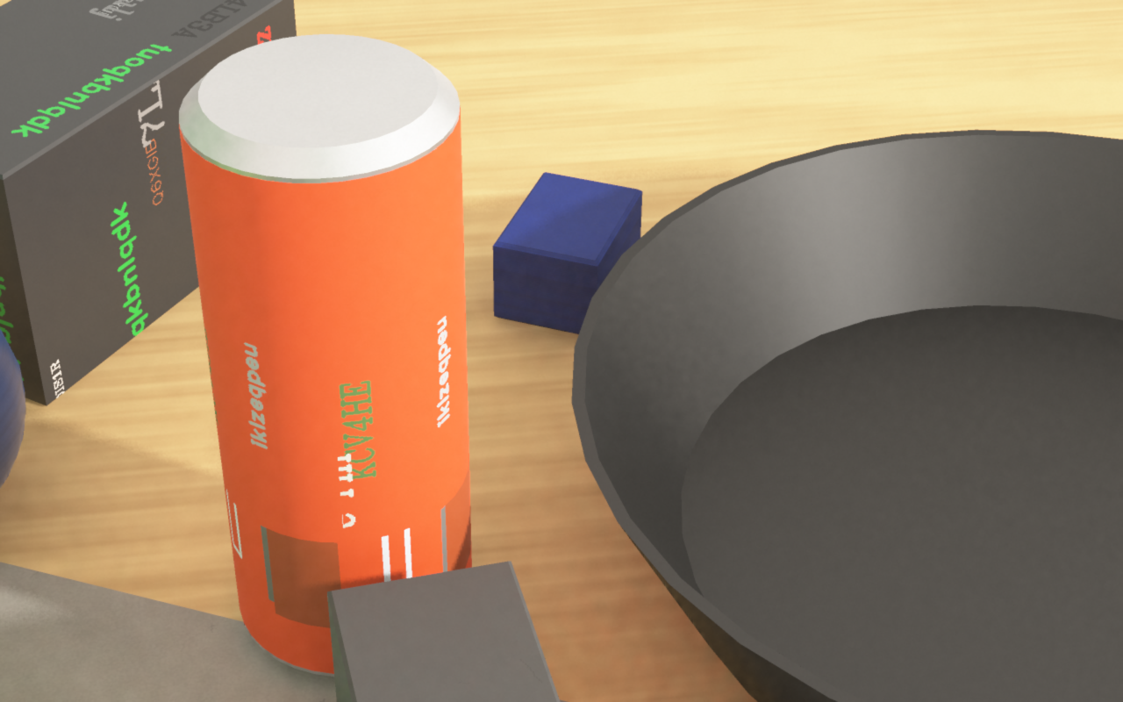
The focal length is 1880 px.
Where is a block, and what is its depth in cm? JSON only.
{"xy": [562, 249], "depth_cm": 51.0}
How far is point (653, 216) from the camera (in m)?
0.572
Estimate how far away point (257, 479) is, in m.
0.382
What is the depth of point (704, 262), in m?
0.491
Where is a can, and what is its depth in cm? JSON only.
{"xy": [332, 322], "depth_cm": 35.4}
